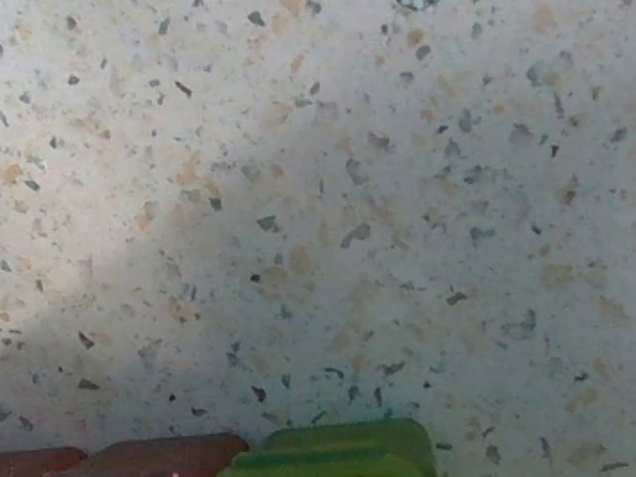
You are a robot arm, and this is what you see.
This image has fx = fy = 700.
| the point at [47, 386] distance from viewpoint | 12 cm |
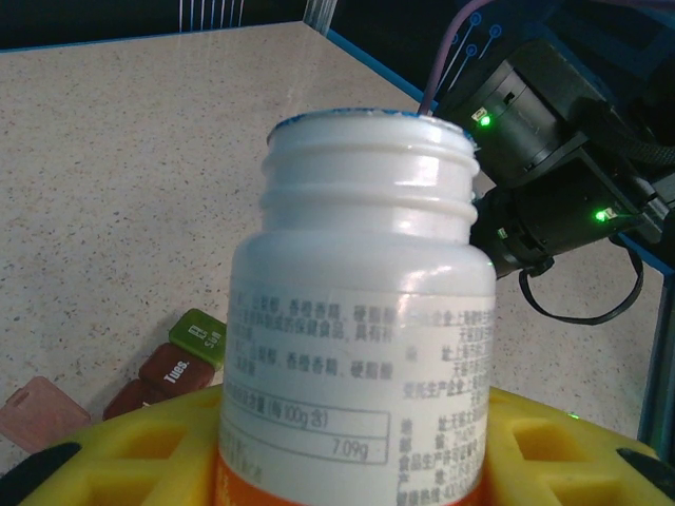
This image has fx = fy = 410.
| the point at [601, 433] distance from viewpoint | 6 cm |
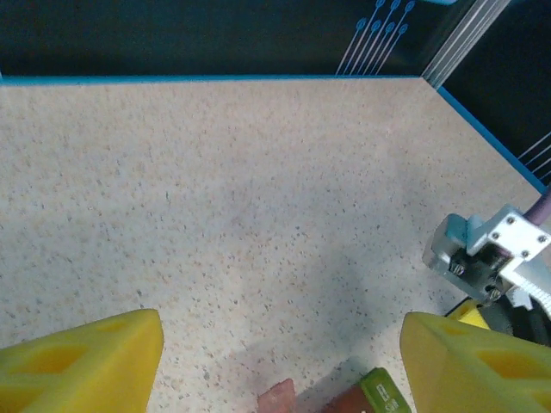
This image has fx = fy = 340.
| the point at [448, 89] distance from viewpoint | 75 cm |
